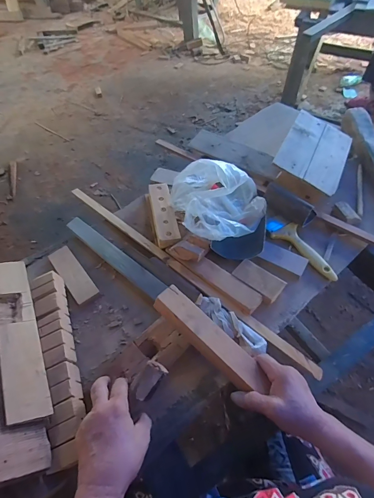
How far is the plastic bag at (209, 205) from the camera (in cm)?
59.6
